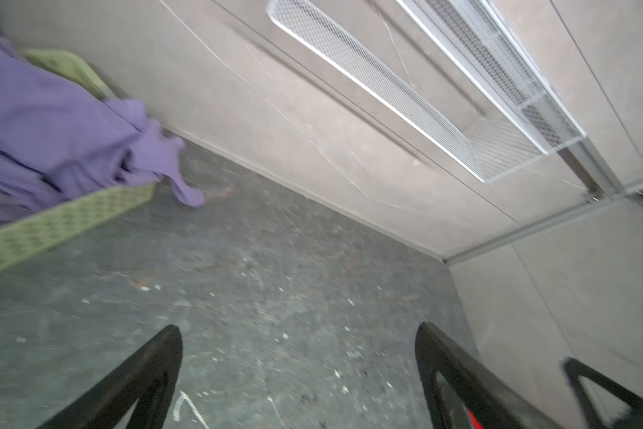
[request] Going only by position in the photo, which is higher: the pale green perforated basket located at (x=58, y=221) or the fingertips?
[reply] The pale green perforated basket located at (x=58, y=221) is higher in the photo.
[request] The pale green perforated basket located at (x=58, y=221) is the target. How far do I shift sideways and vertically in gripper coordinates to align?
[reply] Move the gripper 25 centimetres left and 4 centimetres down.
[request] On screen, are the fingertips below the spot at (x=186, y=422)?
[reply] No.
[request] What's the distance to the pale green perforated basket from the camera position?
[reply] 25 centimetres.
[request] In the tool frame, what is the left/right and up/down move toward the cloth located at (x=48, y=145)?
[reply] In the end effector's frame, pointing the fingers straight at the cloth located at (x=48, y=145) calls for a shift of 26 centimetres left and 3 centimetres up.
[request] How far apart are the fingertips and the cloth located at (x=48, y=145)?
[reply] Distance is 33 centimetres.
